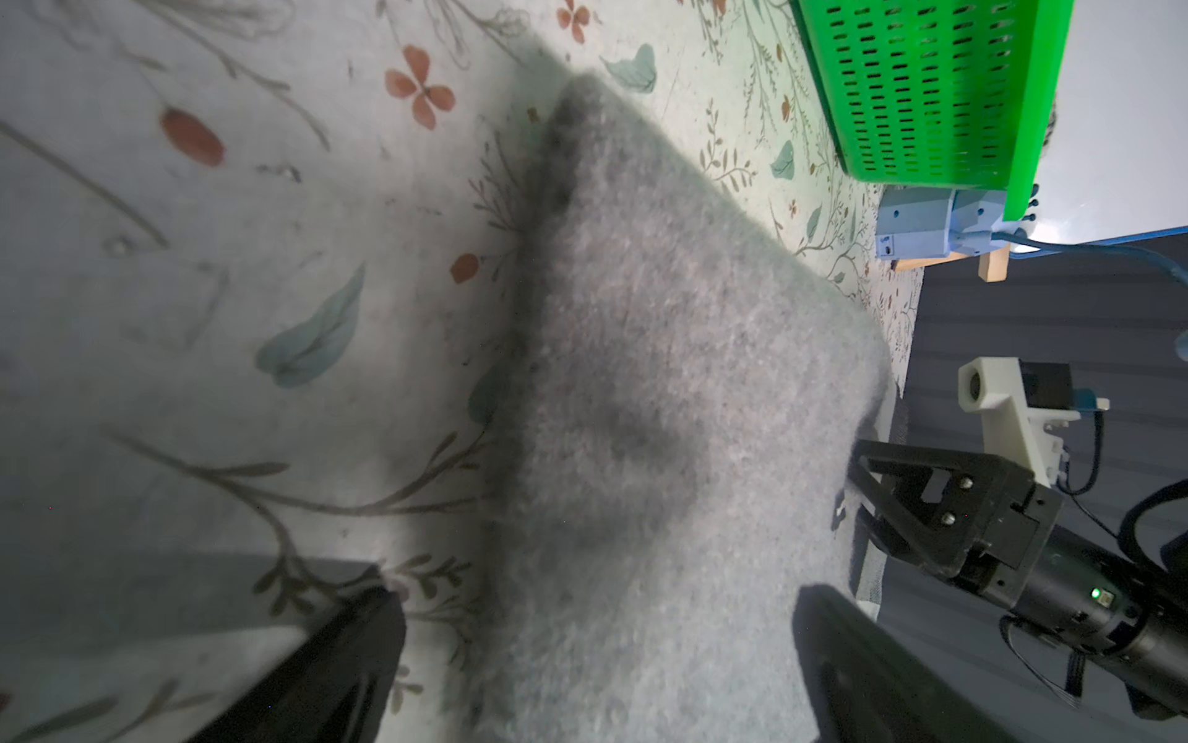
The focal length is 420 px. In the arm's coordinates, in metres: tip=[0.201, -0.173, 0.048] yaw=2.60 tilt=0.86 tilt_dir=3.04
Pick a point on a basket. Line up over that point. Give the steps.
Basket: pixel (934, 75)
Spot straight below the gripper: (504, 547)
Gap right in the image: about 0.211 m
Gap up in the image: about 0.167 m
Image right, in the arm's axes = (cos(yaw), sin(yaw)) = (cos(2.60), sin(2.60)) = (-0.857, 0.516)
Image up, in the arm's axes = (-sin(yaw), cos(yaw)) = (-0.516, -0.857)
Move = gap right * image right + gap up * image up = 0.211 * (-0.857, 0.516) + 0.167 * (-0.516, -0.857) = (-0.267, -0.034) m
Goal = tip + move = (0.201, -0.173) + (-0.267, -0.034) = (-0.066, -0.207) m
Distance to move = sqrt((-0.267)^2 + (-0.034)^2) = 0.269 m
Lined up before moving (within 0.02 m)? 0.269 >= 0.02, so no
